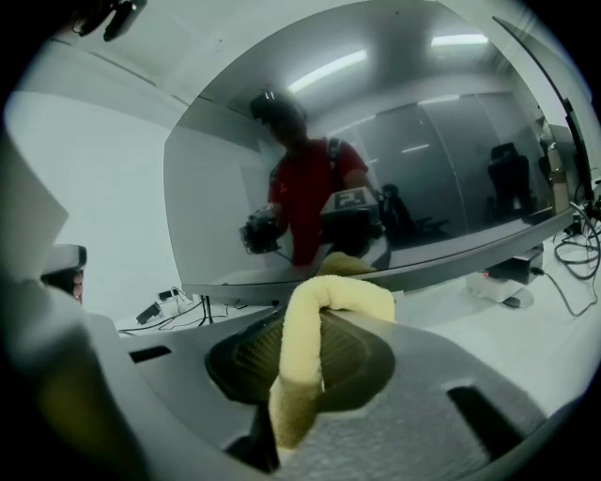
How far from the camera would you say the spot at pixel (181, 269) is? 17.9 in
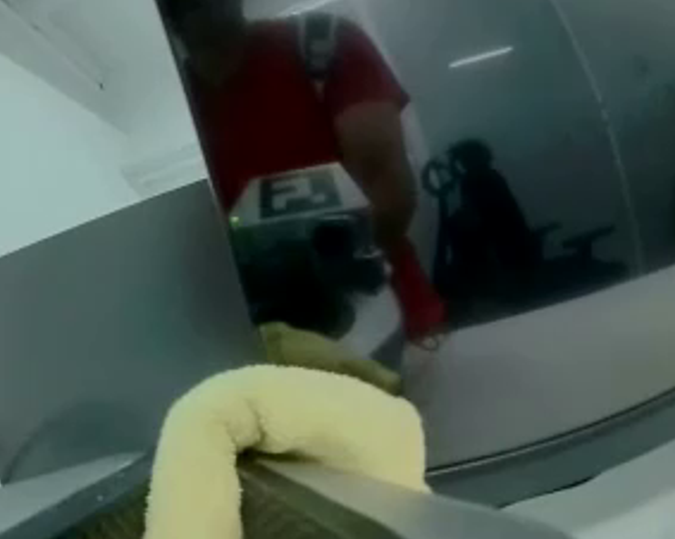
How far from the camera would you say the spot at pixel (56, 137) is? 66.0 in
